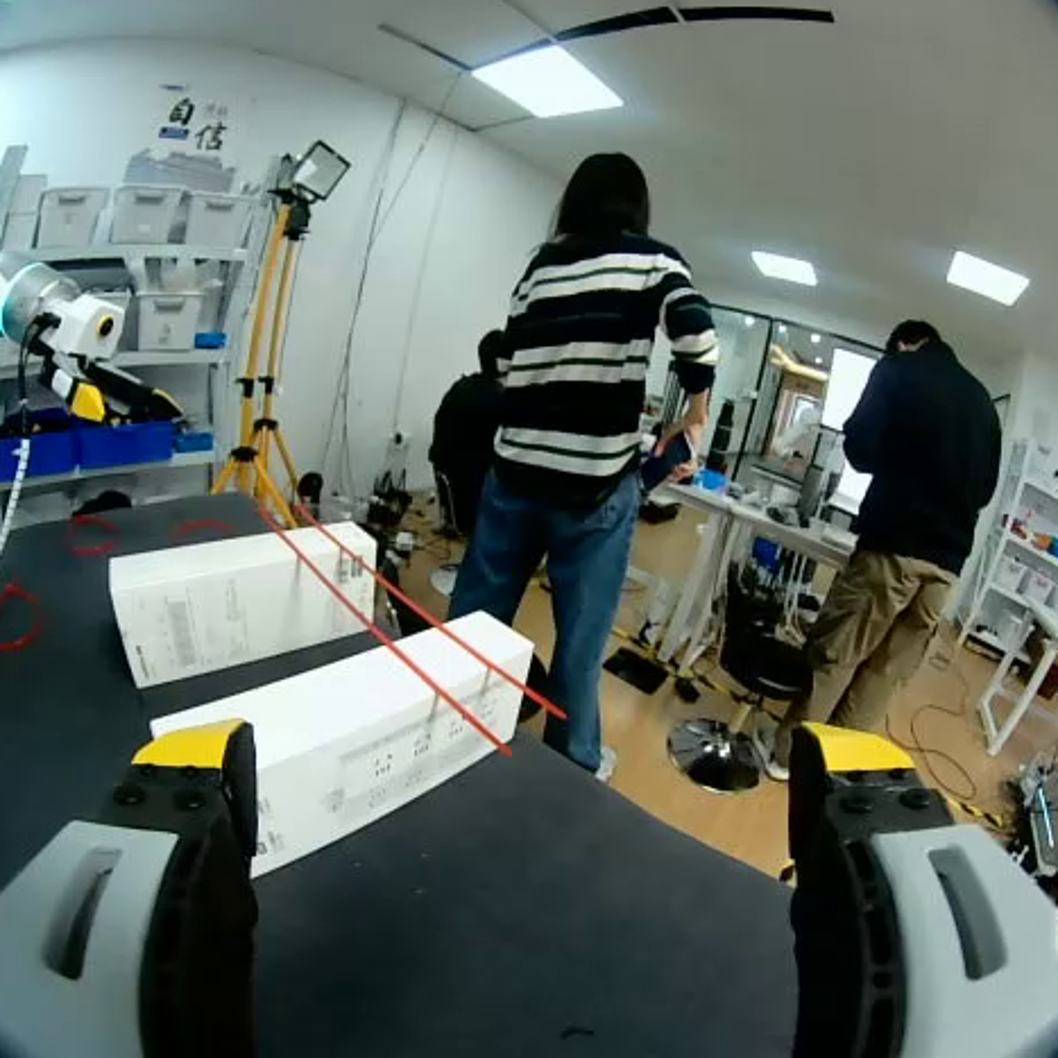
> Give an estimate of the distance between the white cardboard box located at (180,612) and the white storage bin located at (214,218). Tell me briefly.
Around 181.2 centimetres.
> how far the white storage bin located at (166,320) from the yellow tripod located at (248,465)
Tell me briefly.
Looks like 78.2 centimetres.
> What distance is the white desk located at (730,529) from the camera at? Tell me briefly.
Its depth is about 171.2 centimetres.
